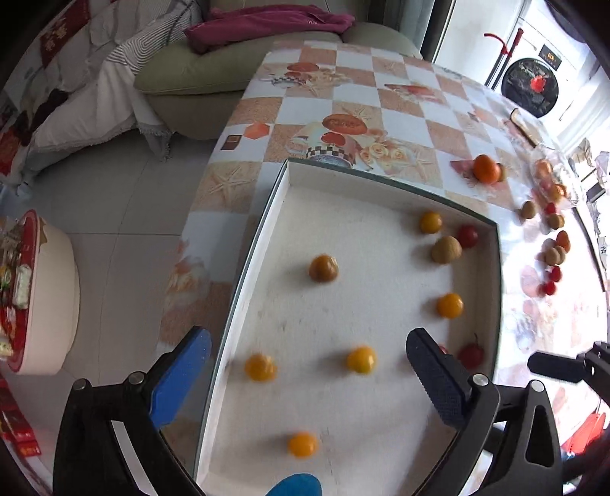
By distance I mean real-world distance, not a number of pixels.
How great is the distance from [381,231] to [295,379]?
0.140m

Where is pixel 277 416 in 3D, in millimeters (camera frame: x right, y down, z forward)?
(-22, 117, 148)

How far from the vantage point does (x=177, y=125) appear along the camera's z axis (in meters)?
0.724

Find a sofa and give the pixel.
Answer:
(214, 64)

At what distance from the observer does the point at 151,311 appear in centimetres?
71.9

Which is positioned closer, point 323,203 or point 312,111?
point 323,203

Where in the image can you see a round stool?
(41, 298)

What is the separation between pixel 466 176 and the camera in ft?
0.745

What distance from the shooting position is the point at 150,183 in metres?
0.884

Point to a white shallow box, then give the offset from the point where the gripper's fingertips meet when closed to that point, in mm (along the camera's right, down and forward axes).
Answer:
(282, 190), offset (-21, -94, 62)

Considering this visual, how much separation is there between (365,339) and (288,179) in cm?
14.7

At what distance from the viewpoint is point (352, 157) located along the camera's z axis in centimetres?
22.6

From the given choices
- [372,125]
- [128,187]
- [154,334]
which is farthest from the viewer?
[128,187]

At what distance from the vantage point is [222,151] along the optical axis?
22.9 centimetres

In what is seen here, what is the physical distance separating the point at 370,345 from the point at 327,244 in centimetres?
8.8

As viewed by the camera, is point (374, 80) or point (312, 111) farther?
point (374, 80)

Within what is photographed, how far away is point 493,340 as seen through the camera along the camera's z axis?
0.459 ft

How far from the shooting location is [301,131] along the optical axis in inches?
9.33

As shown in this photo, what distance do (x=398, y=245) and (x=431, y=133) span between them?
0.184m

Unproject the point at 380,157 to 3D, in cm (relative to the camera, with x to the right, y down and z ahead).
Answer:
(7.9, -11.1, 22.8)

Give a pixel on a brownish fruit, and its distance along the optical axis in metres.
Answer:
[323, 268], 0.171 metres
